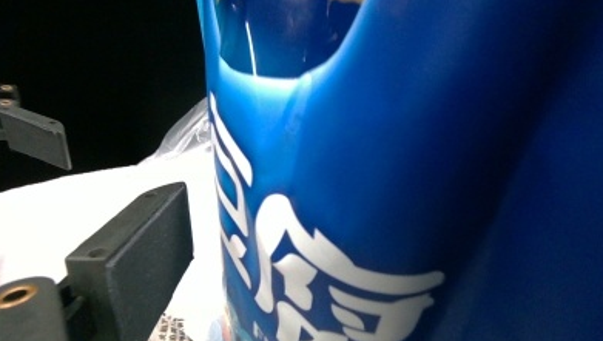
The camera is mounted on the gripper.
Give the range difference of pixel (10, 193) relative to pixel (185, 293). Tell me briefly.
Answer: 8.8 cm more distance.
Give the range difference of pixel (60, 182) relative to pixel (0, 119). Tell me briefly.
Answer: 12.9 cm more distance.
Give the range difference of pixel (42, 222) relative to pixel (195, 119). Tell me briefly.
Answer: 4.7 cm more distance.
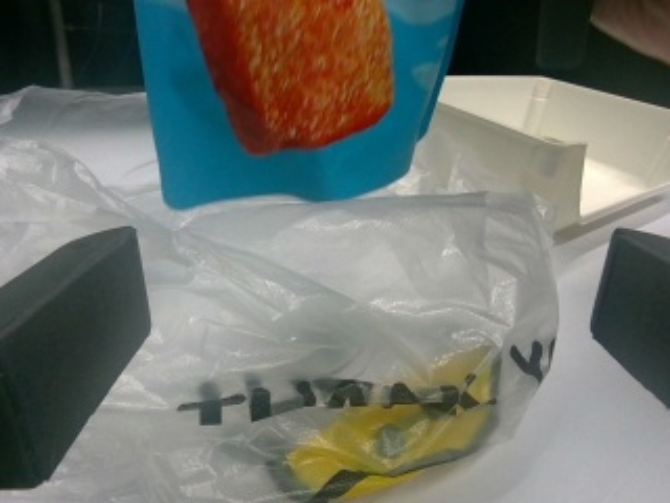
Give the range difference of pixel (411, 307) relative to pixel (220, 342). Tell me briefly.
Answer: 2.9 cm more distance.
Give the range difference of pixel (545, 401) relative to pixel (174, 110). Tell me briefly.
Answer: 5.2 cm more distance.
Give the range difference of pixel (622, 105) relative to pixel (183, 34). Tell me briefly.
Answer: 35.4 cm more distance.
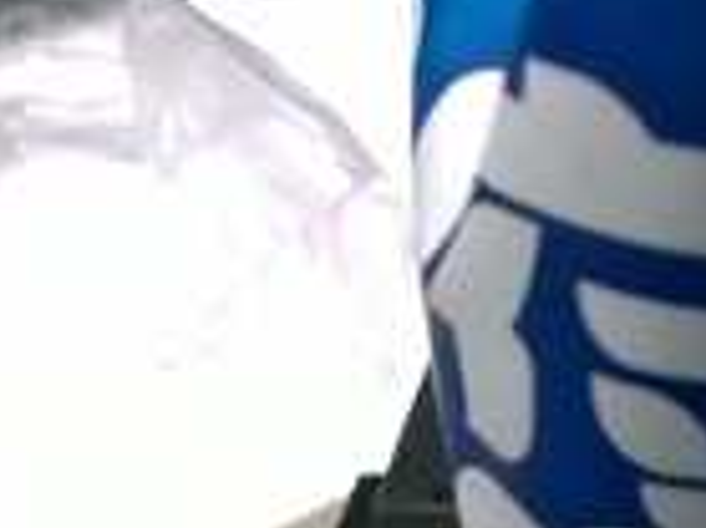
Give the range difference of pixel (154, 104) relative to pixel (368, 281). Tell me briefly.
Answer: 9.1 cm more distance.
